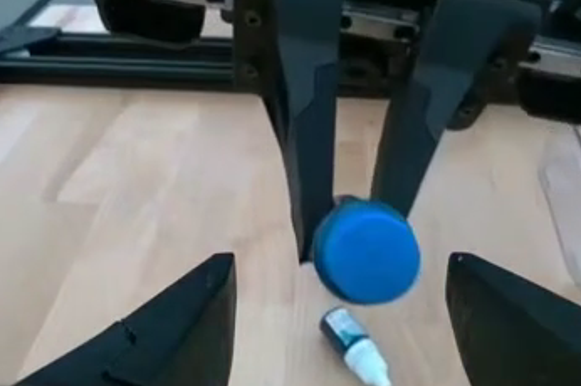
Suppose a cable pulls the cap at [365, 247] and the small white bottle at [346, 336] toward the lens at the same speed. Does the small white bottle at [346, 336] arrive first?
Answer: No
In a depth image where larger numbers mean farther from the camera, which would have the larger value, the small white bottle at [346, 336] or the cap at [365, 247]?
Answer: The small white bottle
